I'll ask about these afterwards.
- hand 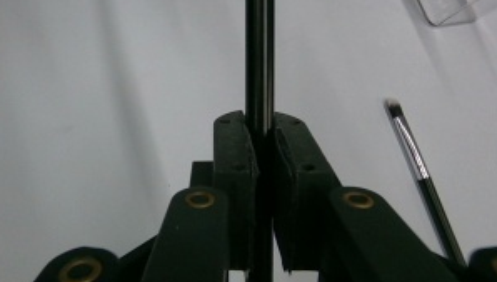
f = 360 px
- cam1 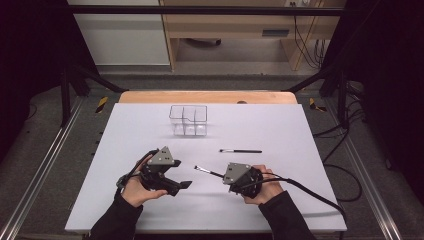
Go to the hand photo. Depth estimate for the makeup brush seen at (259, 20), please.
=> 0.078 m
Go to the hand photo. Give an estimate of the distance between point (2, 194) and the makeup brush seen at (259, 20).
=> 0.131 m
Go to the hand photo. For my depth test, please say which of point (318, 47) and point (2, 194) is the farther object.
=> point (318, 47)
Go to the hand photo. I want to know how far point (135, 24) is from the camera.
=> 0.185 m
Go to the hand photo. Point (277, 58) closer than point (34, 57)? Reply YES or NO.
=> NO
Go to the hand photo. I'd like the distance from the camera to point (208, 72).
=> 0.195 m
